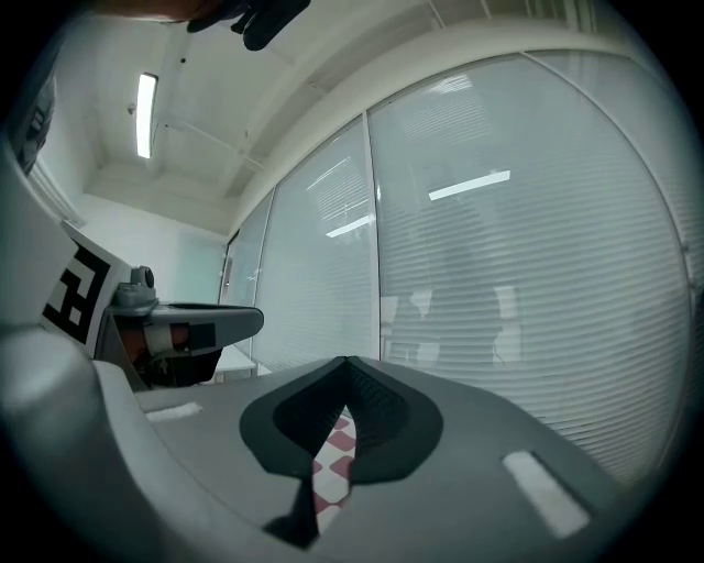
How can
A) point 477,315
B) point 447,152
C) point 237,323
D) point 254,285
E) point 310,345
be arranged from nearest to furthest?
point 237,323
point 477,315
point 447,152
point 310,345
point 254,285

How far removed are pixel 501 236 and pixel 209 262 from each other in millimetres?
3360

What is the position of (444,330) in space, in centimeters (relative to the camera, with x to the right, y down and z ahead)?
(24.5, 13.6, 39.2)

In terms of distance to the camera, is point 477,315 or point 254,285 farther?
point 254,285

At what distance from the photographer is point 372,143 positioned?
684mm

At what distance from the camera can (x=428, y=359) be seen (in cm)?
40.3

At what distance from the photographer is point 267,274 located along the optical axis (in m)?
1.094

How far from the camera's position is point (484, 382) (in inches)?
11.85

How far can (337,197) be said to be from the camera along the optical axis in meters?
0.764

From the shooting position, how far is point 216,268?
7.719 feet

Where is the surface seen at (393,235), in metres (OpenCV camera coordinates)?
(0.141, -0.143, 0.539)

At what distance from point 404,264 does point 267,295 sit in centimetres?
91.0

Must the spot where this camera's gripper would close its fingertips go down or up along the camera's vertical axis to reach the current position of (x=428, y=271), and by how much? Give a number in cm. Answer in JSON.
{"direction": "up", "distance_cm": 7.4}

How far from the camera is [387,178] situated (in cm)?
59.1

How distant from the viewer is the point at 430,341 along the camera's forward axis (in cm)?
40.9

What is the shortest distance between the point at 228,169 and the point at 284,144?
1266mm

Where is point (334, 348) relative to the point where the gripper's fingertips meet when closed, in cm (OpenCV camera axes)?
(-5.5, 21.4, 50.3)

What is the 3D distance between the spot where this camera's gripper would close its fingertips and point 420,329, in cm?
39.5

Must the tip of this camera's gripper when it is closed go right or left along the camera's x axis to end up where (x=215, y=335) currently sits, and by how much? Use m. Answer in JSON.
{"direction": "left", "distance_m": 0.096}

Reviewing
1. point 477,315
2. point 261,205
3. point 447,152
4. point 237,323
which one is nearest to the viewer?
point 237,323

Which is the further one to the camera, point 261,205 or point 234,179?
point 234,179

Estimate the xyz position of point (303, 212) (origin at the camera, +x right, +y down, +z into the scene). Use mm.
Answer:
(-289, -395, 941)

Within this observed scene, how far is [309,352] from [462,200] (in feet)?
2.645

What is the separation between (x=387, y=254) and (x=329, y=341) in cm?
39.9

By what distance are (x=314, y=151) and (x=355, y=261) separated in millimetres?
1030

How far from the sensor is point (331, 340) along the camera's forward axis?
0.627m

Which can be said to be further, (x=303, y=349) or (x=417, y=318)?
(x=303, y=349)
